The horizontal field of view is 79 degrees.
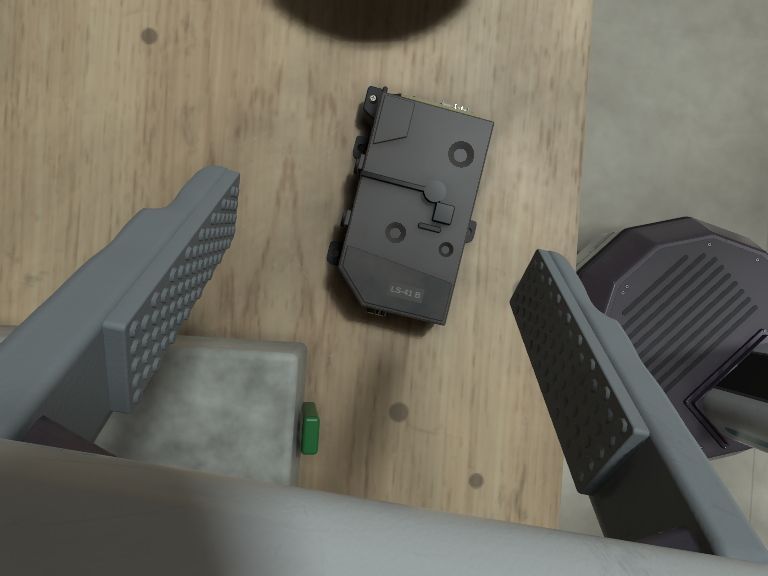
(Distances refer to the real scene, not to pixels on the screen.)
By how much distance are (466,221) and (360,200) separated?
55 mm

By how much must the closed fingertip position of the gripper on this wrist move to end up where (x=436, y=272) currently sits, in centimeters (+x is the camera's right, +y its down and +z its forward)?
(2.6, 0.8, 8.9)

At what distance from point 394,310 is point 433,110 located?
0.103m

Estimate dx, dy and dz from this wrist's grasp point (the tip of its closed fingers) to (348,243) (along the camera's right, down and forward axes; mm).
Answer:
(-19, -7, 86)

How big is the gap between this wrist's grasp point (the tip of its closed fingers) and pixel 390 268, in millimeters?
86

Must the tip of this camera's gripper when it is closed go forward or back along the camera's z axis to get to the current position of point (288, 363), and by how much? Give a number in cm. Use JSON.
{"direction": "forward", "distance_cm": 6.0}

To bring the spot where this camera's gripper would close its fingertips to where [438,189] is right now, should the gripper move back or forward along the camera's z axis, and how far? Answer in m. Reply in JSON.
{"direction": "forward", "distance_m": 0.085}

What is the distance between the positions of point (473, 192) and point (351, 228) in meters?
0.065

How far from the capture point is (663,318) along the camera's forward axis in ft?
3.089

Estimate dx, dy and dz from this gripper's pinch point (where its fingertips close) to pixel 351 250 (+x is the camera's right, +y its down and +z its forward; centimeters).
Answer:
(-1.7, -0.3, 8.5)

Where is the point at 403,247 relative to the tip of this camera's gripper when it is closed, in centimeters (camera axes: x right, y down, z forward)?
(0.9, -0.5, 8.8)

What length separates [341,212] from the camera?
257 mm

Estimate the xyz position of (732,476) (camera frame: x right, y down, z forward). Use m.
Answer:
(0.917, 0.496, 1.215)

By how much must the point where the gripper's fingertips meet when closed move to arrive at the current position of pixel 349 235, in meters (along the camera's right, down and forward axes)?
(-0.018, -0.011, 0.086)

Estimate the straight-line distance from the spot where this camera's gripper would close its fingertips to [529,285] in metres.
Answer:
0.047

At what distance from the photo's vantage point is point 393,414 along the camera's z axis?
0.848ft

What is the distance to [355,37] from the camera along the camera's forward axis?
25.7cm

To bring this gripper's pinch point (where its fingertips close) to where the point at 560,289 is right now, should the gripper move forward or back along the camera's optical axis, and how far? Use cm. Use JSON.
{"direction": "back", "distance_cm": 2.0}

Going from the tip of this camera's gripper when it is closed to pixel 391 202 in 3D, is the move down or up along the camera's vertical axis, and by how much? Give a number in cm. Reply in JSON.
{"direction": "up", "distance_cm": 2.8}

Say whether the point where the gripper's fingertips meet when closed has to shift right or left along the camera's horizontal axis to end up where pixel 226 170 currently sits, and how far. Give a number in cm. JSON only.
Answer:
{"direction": "left", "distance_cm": 4.5}
